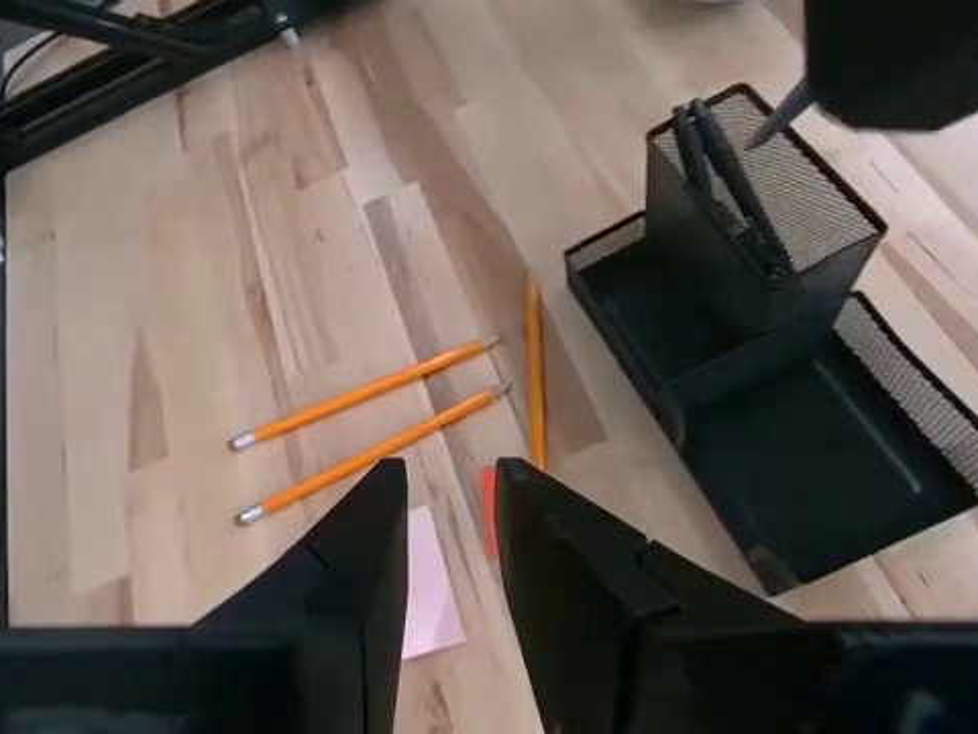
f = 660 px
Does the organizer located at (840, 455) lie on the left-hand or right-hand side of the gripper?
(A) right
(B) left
(A) right

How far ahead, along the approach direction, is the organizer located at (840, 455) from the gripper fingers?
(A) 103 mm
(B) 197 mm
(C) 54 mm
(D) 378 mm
(B) 197 mm

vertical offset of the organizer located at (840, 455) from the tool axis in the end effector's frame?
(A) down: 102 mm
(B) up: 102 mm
(A) down: 102 mm

